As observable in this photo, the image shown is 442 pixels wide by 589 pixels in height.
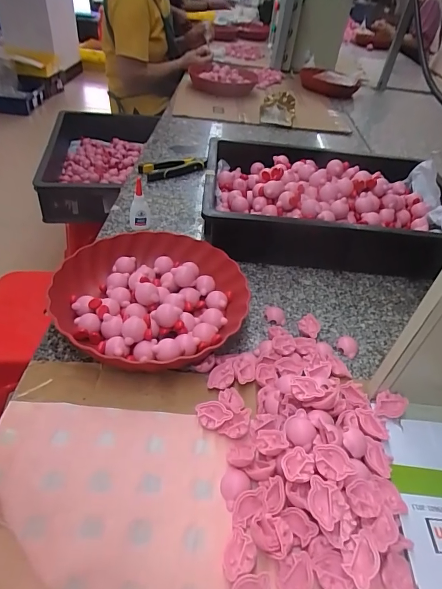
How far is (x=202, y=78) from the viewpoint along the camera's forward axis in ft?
4.00

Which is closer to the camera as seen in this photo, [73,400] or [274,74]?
[73,400]

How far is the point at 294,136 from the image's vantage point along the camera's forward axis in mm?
1101

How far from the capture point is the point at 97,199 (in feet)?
3.31

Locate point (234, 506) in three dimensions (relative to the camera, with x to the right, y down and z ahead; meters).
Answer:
(0.012, 0.185, 0.338)

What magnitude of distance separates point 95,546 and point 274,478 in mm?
156

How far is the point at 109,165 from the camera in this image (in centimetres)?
121.8

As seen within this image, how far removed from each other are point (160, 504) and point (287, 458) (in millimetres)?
119

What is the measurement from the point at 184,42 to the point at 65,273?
3.948 ft

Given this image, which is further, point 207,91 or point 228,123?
point 207,91

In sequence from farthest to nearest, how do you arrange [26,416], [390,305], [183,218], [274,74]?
1. [274,74]
2. [183,218]
3. [390,305]
4. [26,416]

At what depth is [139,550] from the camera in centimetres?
30.9

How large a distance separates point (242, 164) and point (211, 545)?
648mm

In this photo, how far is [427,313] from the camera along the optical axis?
347 mm

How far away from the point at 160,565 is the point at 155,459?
85 millimetres

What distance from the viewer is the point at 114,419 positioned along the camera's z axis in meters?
0.39

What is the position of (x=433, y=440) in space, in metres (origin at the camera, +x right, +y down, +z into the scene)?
(0.217, 0.149, 0.394)

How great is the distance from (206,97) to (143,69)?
331 mm

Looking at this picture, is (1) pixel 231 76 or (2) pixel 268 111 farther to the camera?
(1) pixel 231 76

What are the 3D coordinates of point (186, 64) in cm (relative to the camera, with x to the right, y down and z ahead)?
(-12.0, -80.5, 135.1)

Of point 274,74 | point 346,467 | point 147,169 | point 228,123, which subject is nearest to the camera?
point 346,467

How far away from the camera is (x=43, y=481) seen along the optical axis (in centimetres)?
34.1

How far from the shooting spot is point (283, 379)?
421mm
